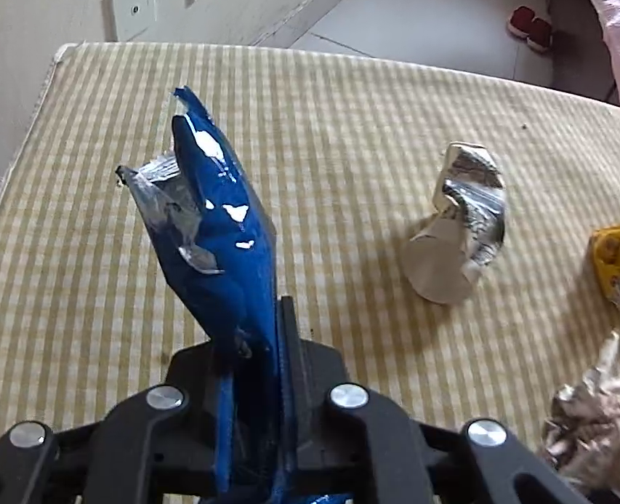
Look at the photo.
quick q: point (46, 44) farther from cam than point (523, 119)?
yes
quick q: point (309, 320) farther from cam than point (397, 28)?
no
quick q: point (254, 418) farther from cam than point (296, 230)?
no
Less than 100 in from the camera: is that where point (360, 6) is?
yes
